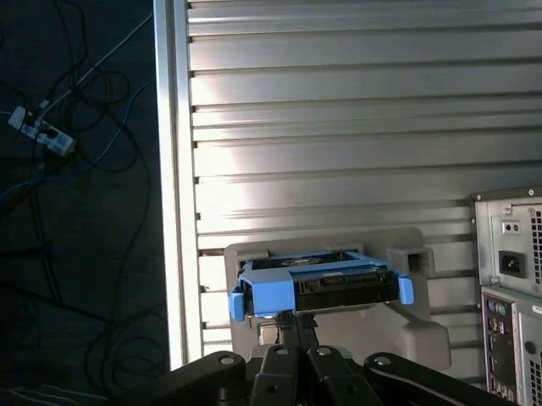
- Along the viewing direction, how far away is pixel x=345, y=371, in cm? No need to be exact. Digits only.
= 10
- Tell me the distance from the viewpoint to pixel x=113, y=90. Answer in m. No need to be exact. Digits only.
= 1.17
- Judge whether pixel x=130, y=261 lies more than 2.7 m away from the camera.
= No.
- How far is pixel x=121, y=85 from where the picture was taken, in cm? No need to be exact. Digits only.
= 117
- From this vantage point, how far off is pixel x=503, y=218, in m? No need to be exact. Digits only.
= 0.34
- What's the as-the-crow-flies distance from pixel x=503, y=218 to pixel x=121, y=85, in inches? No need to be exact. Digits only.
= 48
